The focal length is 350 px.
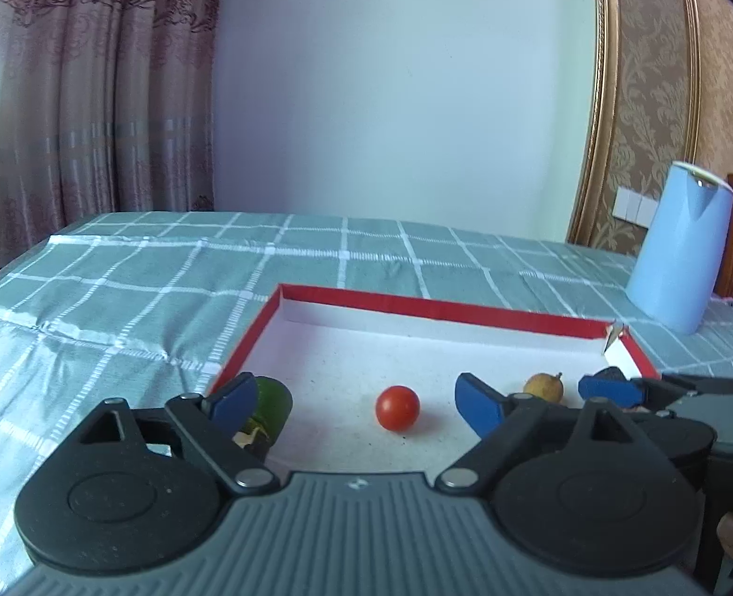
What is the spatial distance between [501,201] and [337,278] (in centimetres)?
80.5

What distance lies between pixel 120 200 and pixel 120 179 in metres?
0.060

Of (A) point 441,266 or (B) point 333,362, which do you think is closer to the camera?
(B) point 333,362

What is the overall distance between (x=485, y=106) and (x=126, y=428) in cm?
107.3

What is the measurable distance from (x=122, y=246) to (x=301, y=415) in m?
0.366

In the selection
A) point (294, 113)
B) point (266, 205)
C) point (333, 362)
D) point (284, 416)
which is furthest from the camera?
point (266, 205)

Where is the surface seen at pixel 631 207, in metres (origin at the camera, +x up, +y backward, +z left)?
(0.259, -0.783, -0.778)

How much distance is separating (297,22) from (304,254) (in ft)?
3.064

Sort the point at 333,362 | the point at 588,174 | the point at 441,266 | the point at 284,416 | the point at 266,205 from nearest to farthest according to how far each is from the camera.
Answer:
the point at 284,416 → the point at 333,362 → the point at 441,266 → the point at 588,174 → the point at 266,205

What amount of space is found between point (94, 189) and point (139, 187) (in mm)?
164

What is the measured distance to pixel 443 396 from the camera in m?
0.230

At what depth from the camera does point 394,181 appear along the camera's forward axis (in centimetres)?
103.9

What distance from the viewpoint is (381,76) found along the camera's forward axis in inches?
35.15

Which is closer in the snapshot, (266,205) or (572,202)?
(572,202)

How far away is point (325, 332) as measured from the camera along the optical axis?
281 mm

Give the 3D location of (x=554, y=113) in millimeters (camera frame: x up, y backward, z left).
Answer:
(539, -819, -557)

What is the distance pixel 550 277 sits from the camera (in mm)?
440

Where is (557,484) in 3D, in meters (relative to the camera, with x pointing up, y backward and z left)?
(-0.036, -0.053, -0.037)

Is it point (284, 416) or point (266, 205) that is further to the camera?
point (266, 205)

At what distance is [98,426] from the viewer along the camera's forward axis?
0.070 metres

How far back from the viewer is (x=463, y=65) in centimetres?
82.6

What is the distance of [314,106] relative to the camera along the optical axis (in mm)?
971

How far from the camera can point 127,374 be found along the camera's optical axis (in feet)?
0.672
